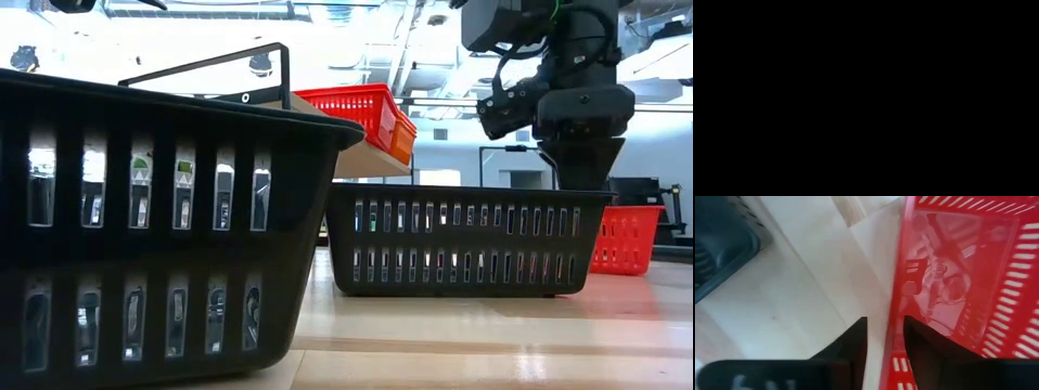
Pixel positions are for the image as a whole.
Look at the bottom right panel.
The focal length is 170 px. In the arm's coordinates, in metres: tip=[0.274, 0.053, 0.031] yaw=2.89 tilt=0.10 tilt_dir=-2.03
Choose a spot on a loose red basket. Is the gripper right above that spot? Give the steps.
Loose red basket: pixel (953, 266)
Spot straight below the gripper: (878, 299)
Error right in the picture ≈ 0.065 m
Error up in the picture ≈ 0.030 m
Picture right, in the arm's axes = (cos(yaw), sin(yaw)) = (cos(2.89), sin(2.89)) = (-0.969, 0.249)
Picture up, in the arm's axes = (-sin(yaw), cos(yaw)) = (-0.249, -0.969)
Move = error right · picture right + error up · picture up = 0.065 · (-0.969, 0.249) + 0.030 · (-0.249, -0.969) = (-0.070, -0.013) m
Goal = tip + move = (0.274, 0.053) + (-0.070, -0.013) = (0.204, 0.040) m
Distance to move = √((-0.070)² + (-0.013)²) = 0.071 m
Lined up (within 0.02 m)? 0.071 ≥ 0.02, so no
